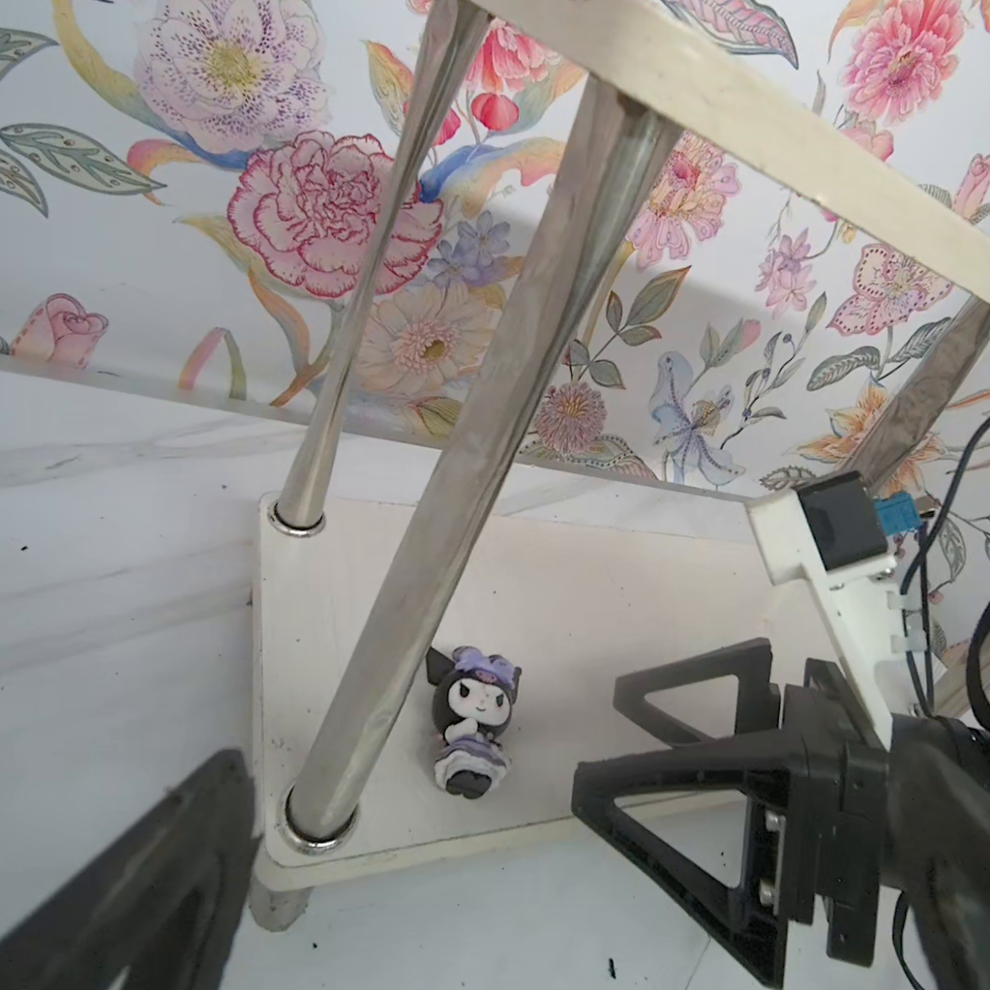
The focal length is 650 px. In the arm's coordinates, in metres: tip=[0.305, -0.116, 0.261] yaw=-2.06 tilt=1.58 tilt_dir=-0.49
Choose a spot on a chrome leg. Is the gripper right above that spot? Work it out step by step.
Chrome leg: at (462, 472)
Spot straight below the gripper: below the picture
Error right in the picture ≈ -0.024 m
Error up in the picture ≈ 0.097 m
Picture right, in the arm's axes = (cos(yaw), sin(yaw)) = (cos(-2.06), sin(-2.06)) = (-0.470, -0.883)
Picture up, in the arm's axes = (-sin(yaw), cos(yaw)) = (0.883, -0.470)
Move = error right × picture right + error up × picture up = -0.024 × (-0.470, -0.883) + 0.097 × (0.883, -0.470) = (0.097, -0.024) m
Goal = tip + move = (0.305, -0.116) + (0.097, -0.024) = (0.402, -0.140) m
Distance to move = √(0.097² + (-0.024)²) = 0.100 m
Lined up (within 0.02 m)? 0.100 ≥ 0.02, so no
